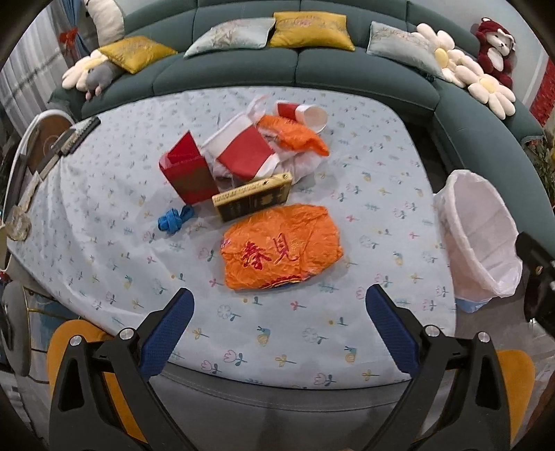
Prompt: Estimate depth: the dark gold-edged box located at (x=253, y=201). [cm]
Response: 25.1 cm

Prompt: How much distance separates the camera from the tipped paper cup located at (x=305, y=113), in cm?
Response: 30.8 cm

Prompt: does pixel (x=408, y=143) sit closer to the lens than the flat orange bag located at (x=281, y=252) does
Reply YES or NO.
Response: NO

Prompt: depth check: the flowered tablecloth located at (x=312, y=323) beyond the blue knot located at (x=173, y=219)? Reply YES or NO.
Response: NO

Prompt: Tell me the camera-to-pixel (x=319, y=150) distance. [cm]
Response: 27.6 cm

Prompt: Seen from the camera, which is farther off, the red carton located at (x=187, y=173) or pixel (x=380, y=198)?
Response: pixel (x=380, y=198)

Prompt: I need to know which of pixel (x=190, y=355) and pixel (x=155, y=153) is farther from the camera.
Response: pixel (x=155, y=153)

